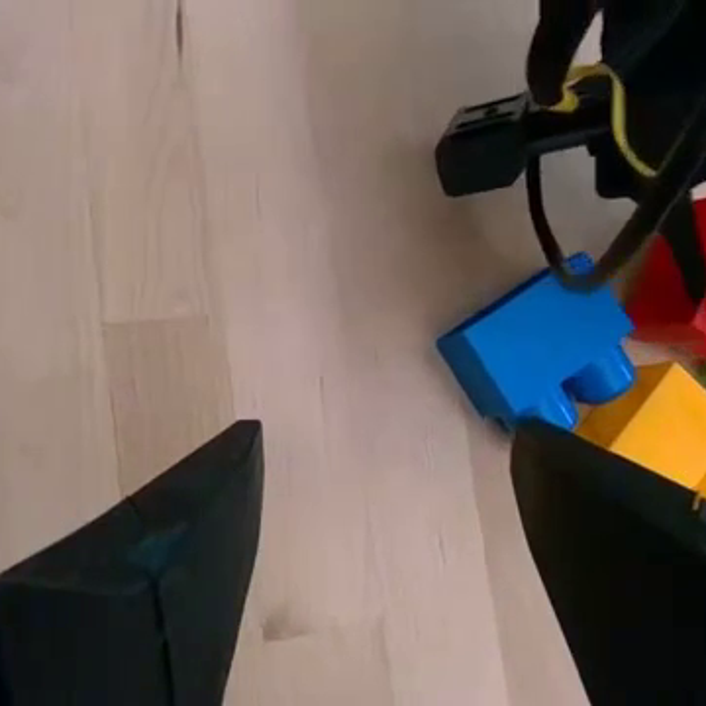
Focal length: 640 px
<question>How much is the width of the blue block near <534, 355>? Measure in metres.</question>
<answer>0.069 m.</answer>
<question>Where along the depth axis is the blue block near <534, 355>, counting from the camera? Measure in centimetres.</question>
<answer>24.4 cm.</answer>
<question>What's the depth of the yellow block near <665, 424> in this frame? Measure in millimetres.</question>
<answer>250 mm.</answer>
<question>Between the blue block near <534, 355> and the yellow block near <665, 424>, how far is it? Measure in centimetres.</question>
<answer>6.1 cm.</answer>
